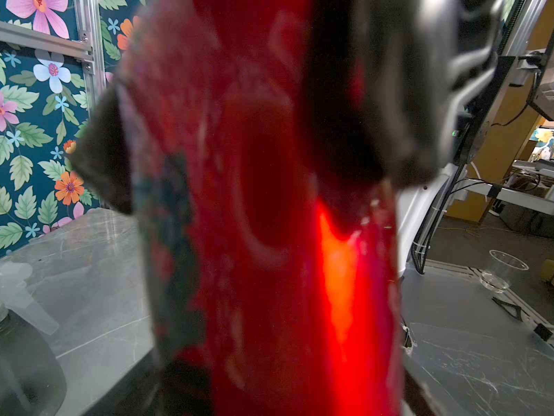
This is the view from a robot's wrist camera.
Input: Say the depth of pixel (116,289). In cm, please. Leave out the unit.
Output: 48.1
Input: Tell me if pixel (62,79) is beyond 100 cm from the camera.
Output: No
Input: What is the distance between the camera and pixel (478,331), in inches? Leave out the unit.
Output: 22.1
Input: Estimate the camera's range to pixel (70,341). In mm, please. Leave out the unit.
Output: 374
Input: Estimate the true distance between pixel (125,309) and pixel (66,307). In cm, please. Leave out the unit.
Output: 9.6
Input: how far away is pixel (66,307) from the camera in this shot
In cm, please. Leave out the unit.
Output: 42.5
